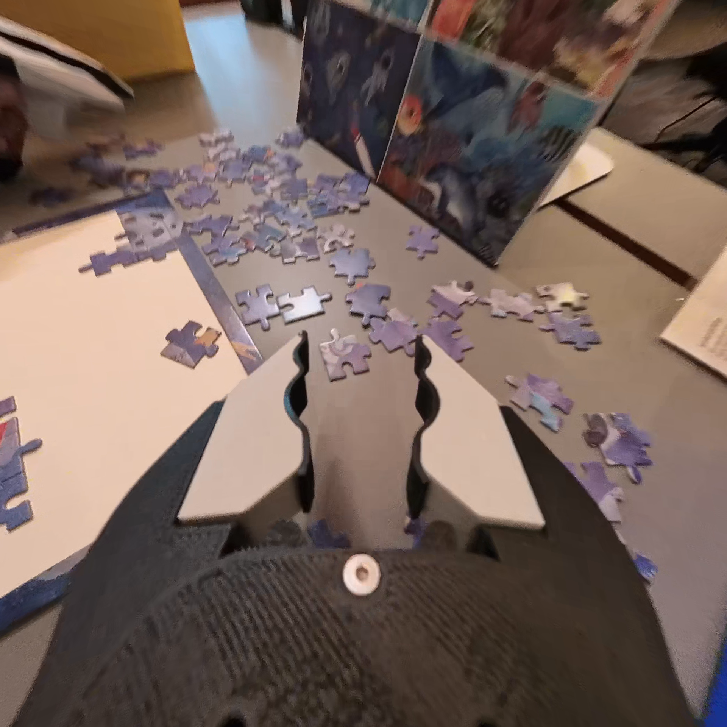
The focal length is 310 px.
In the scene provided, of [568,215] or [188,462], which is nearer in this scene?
[188,462]

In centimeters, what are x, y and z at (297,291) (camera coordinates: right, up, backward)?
(-5.2, 5.7, -24.0)

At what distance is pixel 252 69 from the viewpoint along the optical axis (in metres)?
0.45

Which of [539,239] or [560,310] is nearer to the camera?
[560,310]

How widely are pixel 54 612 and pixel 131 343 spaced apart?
14.7 centimetres

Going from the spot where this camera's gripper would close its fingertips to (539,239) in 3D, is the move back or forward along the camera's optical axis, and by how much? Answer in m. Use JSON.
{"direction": "forward", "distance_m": 0.124}

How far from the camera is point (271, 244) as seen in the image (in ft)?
0.87

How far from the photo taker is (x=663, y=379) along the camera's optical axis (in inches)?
8.15

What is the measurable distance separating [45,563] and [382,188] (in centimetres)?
36.3

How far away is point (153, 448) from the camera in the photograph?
0.18 metres

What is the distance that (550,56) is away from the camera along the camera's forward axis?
0.614ft

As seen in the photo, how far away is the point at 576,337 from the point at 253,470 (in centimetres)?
23.9

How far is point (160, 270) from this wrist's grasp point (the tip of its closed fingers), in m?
0.20

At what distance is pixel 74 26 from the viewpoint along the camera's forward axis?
0.36 metres

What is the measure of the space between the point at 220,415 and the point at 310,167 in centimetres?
32.8

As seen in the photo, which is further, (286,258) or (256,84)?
(256,84)

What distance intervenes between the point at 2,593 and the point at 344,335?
0.701 feet

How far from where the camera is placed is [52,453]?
0.566ft

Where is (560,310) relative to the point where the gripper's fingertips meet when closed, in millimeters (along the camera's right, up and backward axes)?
(152, 26, -82)

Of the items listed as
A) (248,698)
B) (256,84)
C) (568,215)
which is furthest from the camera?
(256,84)

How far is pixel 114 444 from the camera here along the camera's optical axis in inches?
6.93

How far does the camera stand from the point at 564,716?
37 millimetres

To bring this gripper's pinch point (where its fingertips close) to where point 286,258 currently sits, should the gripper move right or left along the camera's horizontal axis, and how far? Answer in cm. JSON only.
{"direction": "left", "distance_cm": 6.5}

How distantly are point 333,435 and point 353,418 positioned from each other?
0.052 feet

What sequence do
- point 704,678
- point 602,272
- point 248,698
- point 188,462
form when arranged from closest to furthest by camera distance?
point 248,698 → point 188,462 → point 704,678 → point 602,272

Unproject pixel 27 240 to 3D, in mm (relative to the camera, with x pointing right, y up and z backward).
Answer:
(-284, 104, -258)

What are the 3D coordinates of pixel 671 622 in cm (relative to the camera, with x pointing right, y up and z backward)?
(14.4, -12.1, -14.3)
